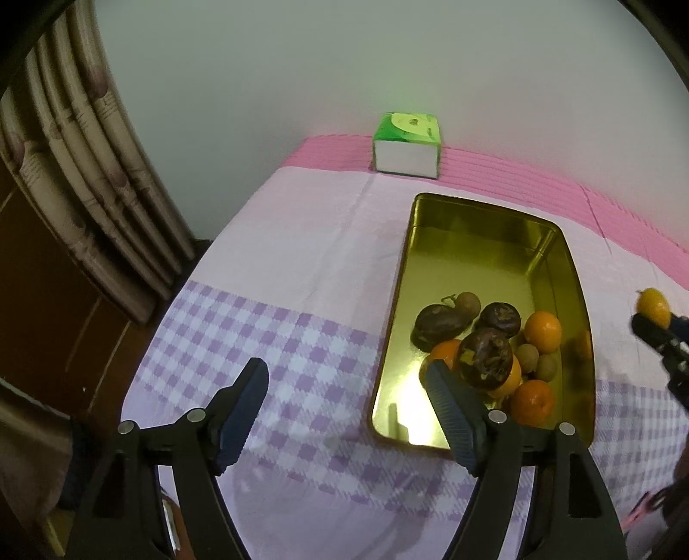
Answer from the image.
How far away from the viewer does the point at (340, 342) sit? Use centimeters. Approx. 22.2 cm.
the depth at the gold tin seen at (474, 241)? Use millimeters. Approx. 273 mm.
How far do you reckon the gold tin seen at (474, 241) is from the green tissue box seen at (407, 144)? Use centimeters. Approx. 16.5 cm.
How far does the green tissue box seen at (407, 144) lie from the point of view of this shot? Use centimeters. Approx. 31.9 cm.
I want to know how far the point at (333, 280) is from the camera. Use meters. Approx. 0.260 m.
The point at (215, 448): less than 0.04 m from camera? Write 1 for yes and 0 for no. 0
